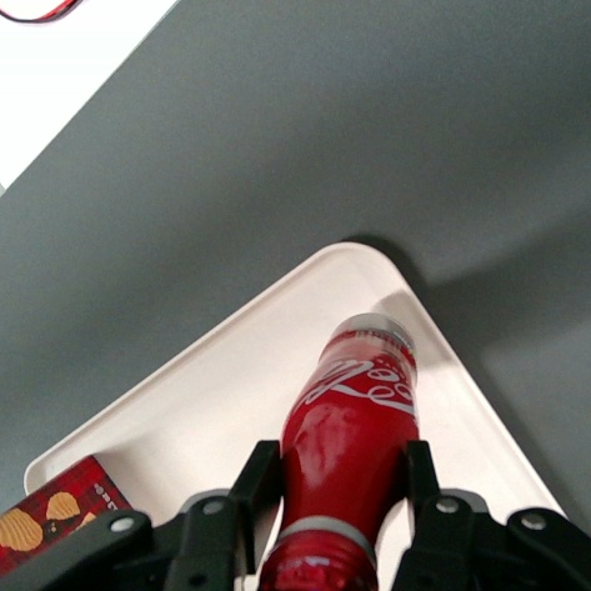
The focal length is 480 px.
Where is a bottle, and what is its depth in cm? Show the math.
Position in the image: (351, 424)
Opposite edges: (282, 451), (404, 470)
Span in pixels = √((404 − 282)² + (470 − 451)²) = 123 px
Real span ≈ 3.5 cm
Distance = focal length × real span / span in pixels = 480 × 3.5 / 123 = 13.7 cm
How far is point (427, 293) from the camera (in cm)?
27.3
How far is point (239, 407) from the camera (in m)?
0.315
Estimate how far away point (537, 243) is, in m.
0.254
